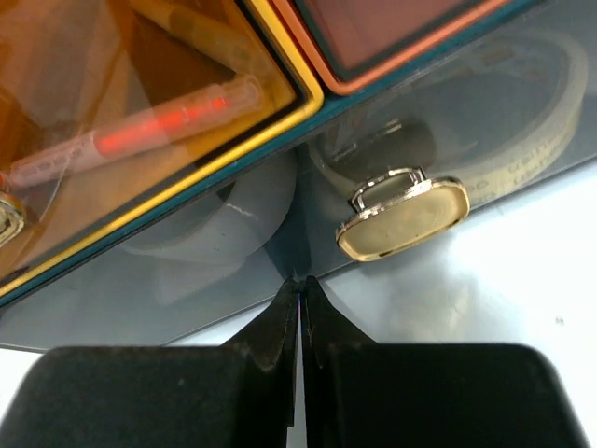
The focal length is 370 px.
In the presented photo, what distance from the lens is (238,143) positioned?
9.1 cm

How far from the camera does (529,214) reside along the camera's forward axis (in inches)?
5.18

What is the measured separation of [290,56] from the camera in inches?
3.02

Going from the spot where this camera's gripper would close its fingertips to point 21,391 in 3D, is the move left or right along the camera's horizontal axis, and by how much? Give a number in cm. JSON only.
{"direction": "left", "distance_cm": 2.3}

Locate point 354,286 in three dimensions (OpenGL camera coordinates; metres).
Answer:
(0.021, -0.025, -0.151)

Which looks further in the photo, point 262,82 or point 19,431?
point 262,82

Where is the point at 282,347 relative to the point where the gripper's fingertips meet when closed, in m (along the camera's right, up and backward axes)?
(-0.002, -0.003, 0.070)

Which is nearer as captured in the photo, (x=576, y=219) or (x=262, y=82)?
(x=262, y=82)

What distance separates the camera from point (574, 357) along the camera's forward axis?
10.9 centimetres

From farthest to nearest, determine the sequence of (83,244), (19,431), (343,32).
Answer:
(83,244) → (343,32) → (19,431)

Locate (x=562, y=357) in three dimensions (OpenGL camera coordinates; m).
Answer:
(0.079, -0.040, -0.110)

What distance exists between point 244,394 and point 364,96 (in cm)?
6.9

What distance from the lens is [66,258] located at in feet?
0.377

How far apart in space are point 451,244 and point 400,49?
0.085 meters

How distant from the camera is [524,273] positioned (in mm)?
124

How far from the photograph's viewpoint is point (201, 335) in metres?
0.192

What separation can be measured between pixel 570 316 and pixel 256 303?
127 mm

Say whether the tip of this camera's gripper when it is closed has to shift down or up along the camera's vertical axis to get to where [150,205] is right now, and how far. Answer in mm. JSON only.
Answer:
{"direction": "up", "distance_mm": 29}

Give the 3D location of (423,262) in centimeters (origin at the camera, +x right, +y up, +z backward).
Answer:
(4.7, -1.4, -14.2)

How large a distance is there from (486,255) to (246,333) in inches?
3.66

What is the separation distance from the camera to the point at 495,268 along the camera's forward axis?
0.424 feet

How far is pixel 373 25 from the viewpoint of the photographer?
74mm

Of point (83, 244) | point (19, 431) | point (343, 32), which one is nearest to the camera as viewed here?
point (19, 431)

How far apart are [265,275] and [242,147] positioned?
0.257 ft

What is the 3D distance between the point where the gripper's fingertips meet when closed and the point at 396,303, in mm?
39

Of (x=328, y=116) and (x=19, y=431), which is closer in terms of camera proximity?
(x=19, y=431)
